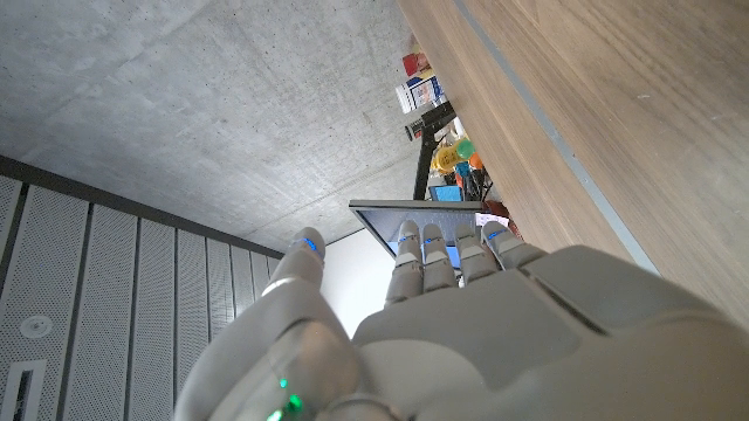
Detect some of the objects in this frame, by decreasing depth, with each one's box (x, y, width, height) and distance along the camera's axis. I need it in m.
- yellow bottle: [433, 138, 42, 35]; 1.150 m
- green round lid: [456, 138, 19, 21]; 1.052 m
- black computer monitor: [349, 200, 133, 68]; 0.808 m

